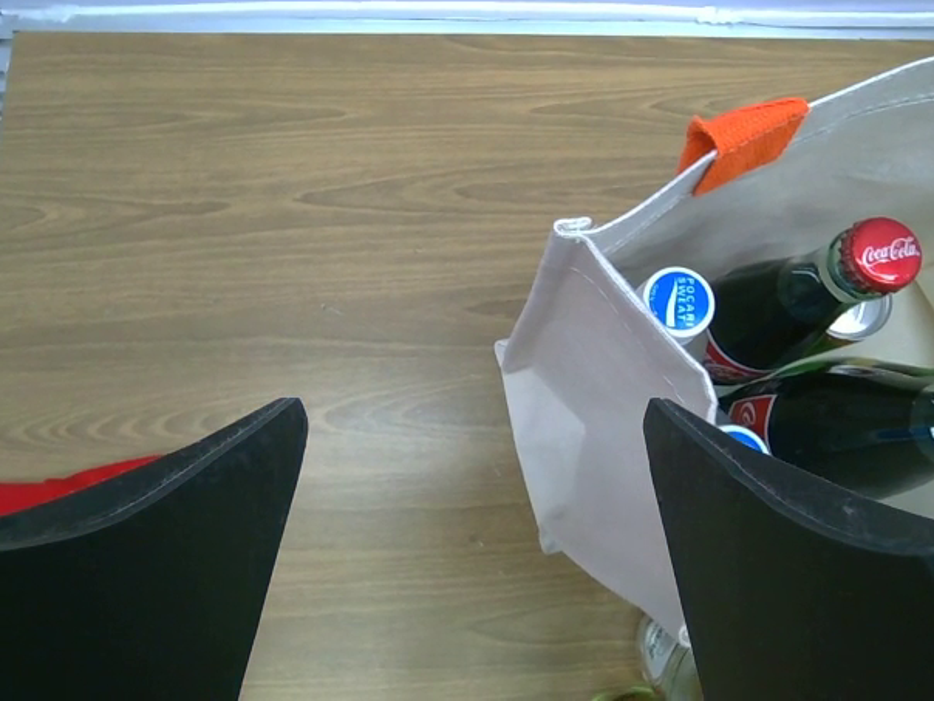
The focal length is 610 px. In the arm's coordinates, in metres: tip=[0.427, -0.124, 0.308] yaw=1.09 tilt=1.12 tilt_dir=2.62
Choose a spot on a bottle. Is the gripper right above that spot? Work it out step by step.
Bottle: at (778, 305)
Spot straight below the gripper: (465, 460)
Offset right in the picture ~ 0.136 m
Offset up in the picture ~ 0.057 m
Picture right, in the arm's axes = (cos(yaw), sin(yaw)) = (cos(1.09), sin(1.09)) = (0.462, 0.887)
Picture up, in the arm's axes = (-sin(yaw), cos(yaw)) = (-0.887, 0.462)
Move = offset right * picture right + offset up * picture up = 0.136 * (0.462, 0.887) + 0.057 * (-0.887, 0.462) = (0.012, 0.147) m
New position = tip + move = (0.427, -0.124) + (0.012, 0.147) = (0.439, 0.023) m
Length of the move = sqrt(0.012**2 + 0.147**2) = 0.147 m
Lined up (within 0.02 m)? 0.147 >= 0.02, so no
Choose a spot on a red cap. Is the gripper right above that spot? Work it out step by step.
Red cap: at (882, 251)
Spot straight below the gripper: (465, 460)
Offset right in the picture ~ 0.144 m
Offset up in the picture ~ 0.061 m
Picture right, in the arm's axes = (cos(yaw), sin(yaw)) = (cos(1.09), sin(1.09)) = (0.462, 0.887)
Picture up, in the arm's axes = (-sin(yaw), cos(yaw)) = (-0.887, 0.462)
Move = offset right * picture right + offset up * picture up = 0.144 * (0.462, 0.887) + 0.061 * (-0.887, 0.462) = (0.012, 0.156) m
New position = tip + move = (0.427, -0.124) + (0.012, 0.156) = (0.439, 0.032) m
Length of the move = sqrt(0.012**2 + 0.156**2) = 0.156 m
Lined up (within 0.02 m)? 0.156 >= 0.02, so no
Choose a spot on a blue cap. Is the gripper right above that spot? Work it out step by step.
Blue cap: at (678, 297)
Spot straight below the gripper: (465, 460)
Offset right in the picture ~ 0.083 m
Offset up in the picture ~ 0.055 m
Picture right, in the arm's axes = (cos(yaw), sin(yaw)) = (cos(1.09), sin(1.09)) = (0.462, 0.887)
Picture up, in the arm's axes = (-sin(yaw), cos(yaw)) = (-0.887, 0.462)
Move = offset right * picture right + offset up * picture up = 0.083 * (0.462, 0.887) + 0.055 * (-0.887, 0.462) = (-0.010, 0.099) m
New position = tip + move = (0.427, -0.124) + (-0.010, 0.099) = (0.417, -0.025) m
Length of the move = sqrt((-0.010)**2 + 0.099**2) = 0.100 m
Lined up (within 0.02 m)? 0.100 >= 0.02, so no
